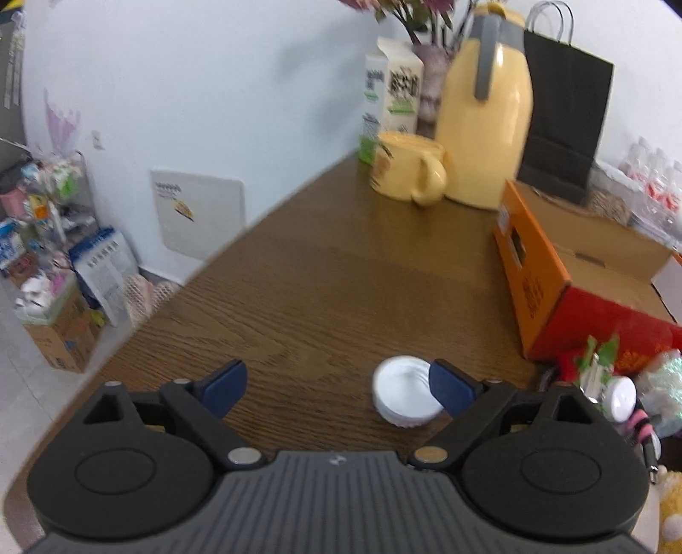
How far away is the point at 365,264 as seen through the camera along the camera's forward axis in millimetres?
286

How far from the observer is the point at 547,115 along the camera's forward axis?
16.40 inches

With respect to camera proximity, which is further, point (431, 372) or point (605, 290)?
point (605, 290)

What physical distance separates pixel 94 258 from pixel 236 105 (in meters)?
0.907

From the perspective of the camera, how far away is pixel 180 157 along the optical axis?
888 millimetres

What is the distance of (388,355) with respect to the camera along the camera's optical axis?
0.205 metres

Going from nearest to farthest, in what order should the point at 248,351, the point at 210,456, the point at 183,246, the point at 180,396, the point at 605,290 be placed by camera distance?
the point at 210,456, the point at 180,396, the point at 248,351, the point at 605,290, the point at 183,246

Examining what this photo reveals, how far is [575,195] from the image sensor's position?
0.465m

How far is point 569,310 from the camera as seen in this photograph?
16.7cm

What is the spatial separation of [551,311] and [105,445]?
23.3 cm

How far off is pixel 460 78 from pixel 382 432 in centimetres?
43.3

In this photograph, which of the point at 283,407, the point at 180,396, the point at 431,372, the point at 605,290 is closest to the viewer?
the point at 180,396

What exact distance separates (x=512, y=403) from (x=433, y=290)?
0.615 ft

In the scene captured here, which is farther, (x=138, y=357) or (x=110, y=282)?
(x=110, y=282)

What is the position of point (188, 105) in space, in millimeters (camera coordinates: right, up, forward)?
(-454, 543, 770)

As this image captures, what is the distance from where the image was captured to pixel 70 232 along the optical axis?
1.141m

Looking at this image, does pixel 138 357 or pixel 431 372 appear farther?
pixel 138 357

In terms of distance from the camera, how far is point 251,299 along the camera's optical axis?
0.239m

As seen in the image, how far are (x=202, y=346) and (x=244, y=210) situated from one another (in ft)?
2.596

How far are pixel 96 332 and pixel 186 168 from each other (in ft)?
2.651

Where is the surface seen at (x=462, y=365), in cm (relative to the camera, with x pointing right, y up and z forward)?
(8.5, -5.5, 20.1)

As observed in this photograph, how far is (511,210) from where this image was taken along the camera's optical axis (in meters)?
0.300

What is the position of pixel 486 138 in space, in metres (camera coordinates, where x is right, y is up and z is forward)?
(0.202, 0.200, 0.369)
